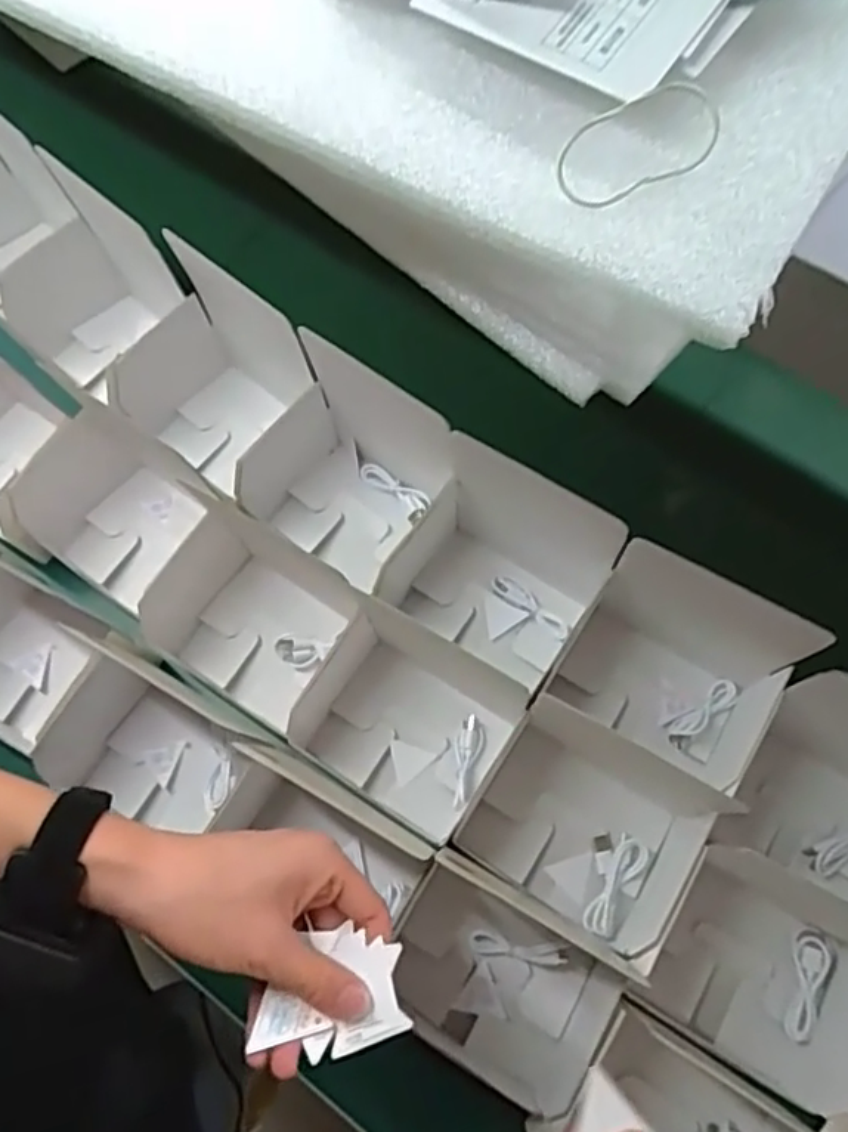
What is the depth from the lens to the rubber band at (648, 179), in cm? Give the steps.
Opposite edges: (556, 182), (717, 108)
Real size across the view ≈ 5.1 cm
Size in the image = √((717 − 556)² + (182 − 108)²) = 177 px
Focal length ≈ 830 px
Depth = focal length × real size / size in the image = 830 × 5.1 / 177 = 23.9 cm
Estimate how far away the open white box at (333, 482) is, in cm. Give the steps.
Opposite edges: (268, 429), (439, 541)
Real size across the view ≈ 16.8 cm
Size in the image = √((439 − 268)² + (541 − 429)²) = 204 px
Depth = focal length × real size / size in the image = 830 × 16.8 / 204 = 68.4 cm
